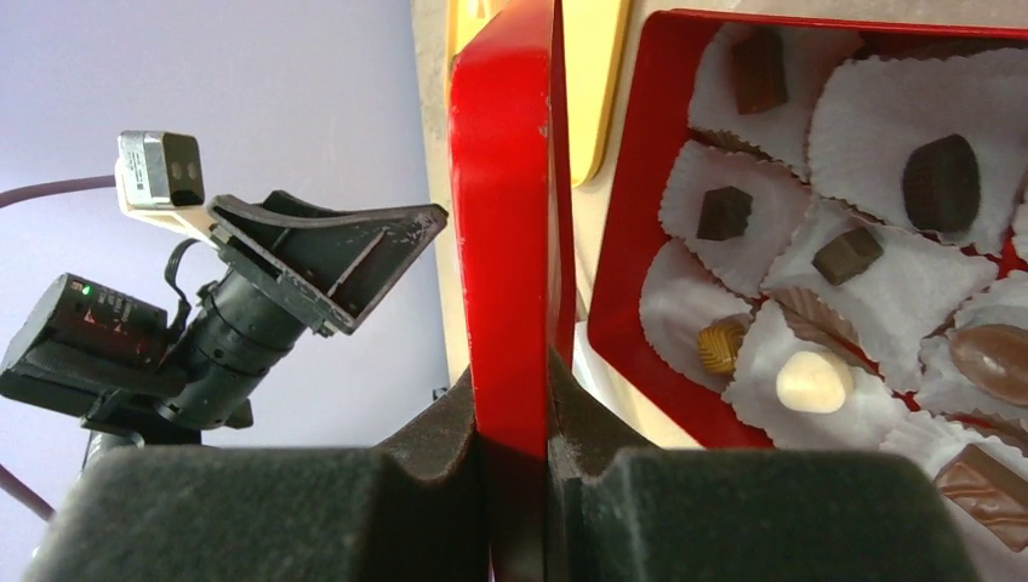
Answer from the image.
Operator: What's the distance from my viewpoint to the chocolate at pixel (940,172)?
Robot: 19.8 centimeters
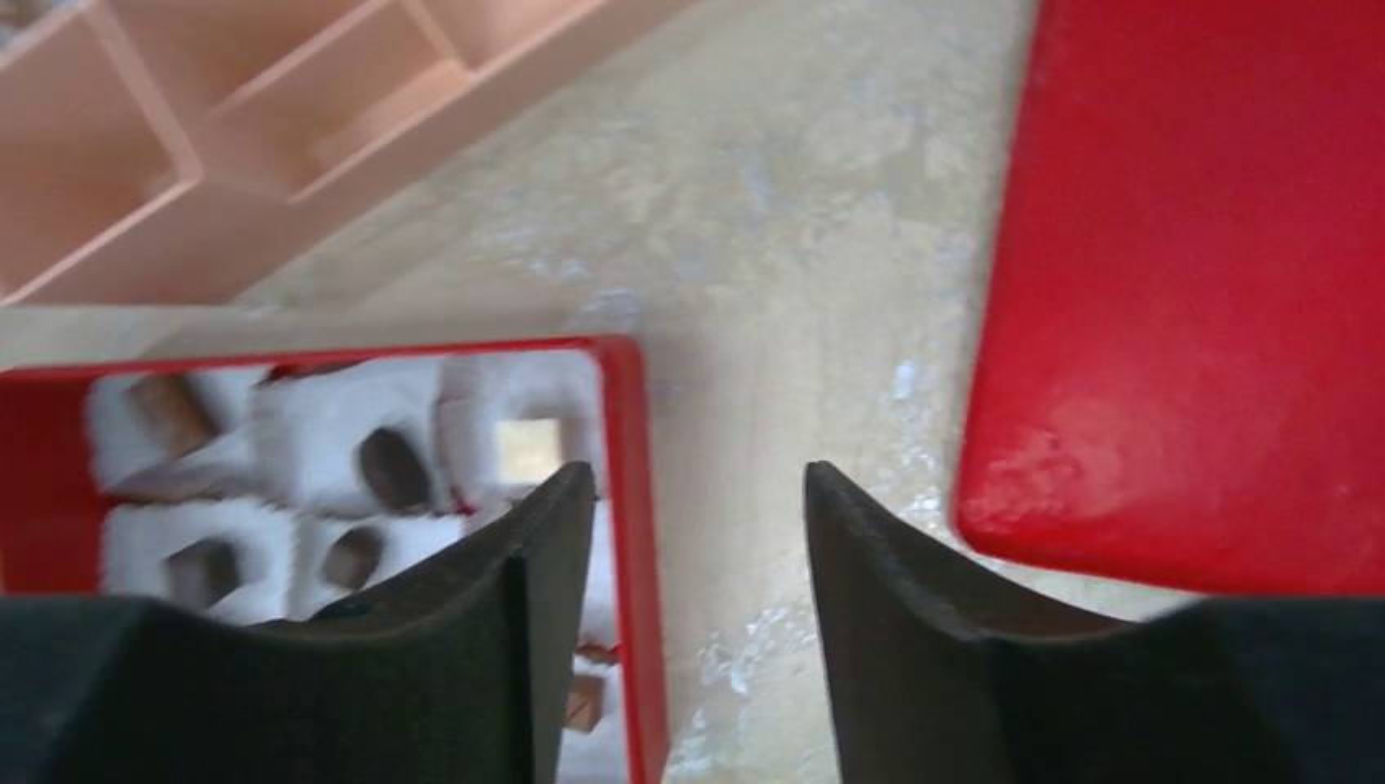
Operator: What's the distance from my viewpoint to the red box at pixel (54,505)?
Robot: 29.3 centimeters
